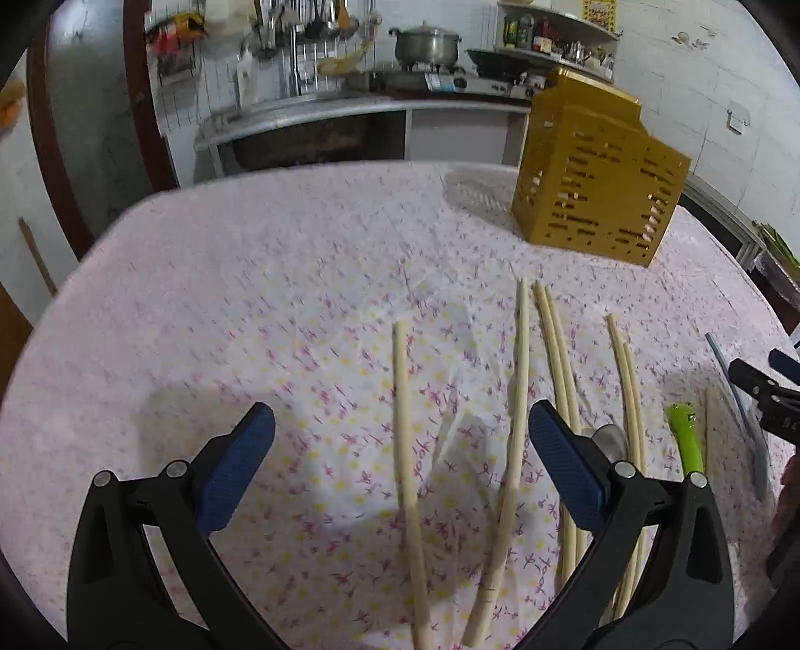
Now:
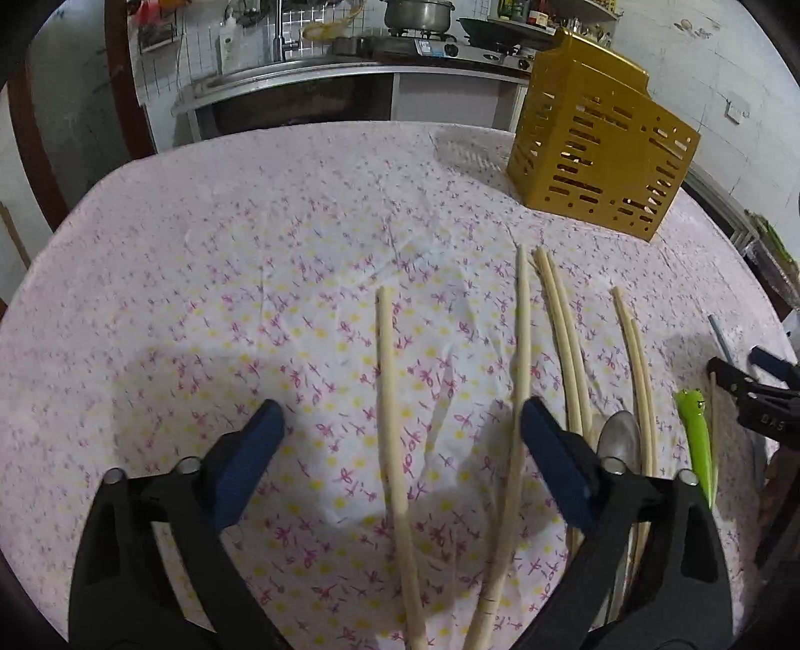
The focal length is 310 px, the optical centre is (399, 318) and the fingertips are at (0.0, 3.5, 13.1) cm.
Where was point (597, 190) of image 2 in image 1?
[594, 223]
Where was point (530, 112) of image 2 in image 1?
[528, 154]
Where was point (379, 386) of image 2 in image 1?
[395, 405]
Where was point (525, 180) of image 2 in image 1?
[527, 217]
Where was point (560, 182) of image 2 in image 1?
[558, 218]
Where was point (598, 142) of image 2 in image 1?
[592, 177]
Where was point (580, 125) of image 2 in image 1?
[574, 164]
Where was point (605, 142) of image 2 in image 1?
[599, 177]
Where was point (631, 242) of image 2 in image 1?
[628, 269]
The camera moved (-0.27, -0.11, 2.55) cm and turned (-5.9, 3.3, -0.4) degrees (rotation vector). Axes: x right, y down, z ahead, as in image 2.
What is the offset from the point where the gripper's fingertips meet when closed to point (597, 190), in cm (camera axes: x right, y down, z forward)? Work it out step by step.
Match in image 1: (594, 223)
Lens distortion: too large to triangulate
Depth by eye ~ 20.3 cm
Right of the camera ~ 16.5 cm
Down from the camera ~ -10.7 cm
Offset = (right, down, depth) - fingertips = (16.5, -10.7, 20.3) - (0.0, 3.5, 13.1) = (16.5, -14.2, 7.2) cm
Between the fingers? no
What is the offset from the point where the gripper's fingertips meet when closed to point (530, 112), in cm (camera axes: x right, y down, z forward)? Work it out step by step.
Match in image 1: (528, 154)
Lens distortion: too large to triangulate
Depth by eye ~ 20.4 cm
Right of the camera ~ 11.2 cm
Down from the camera ~ -17.7 cm
Offset = (right, down, depth) - fingertips = (11.2, -17.7, 20.4) - (0.0, 3.5, 13.1) = (11.2, -21.2, 7.3) cm
Between the fingers? no
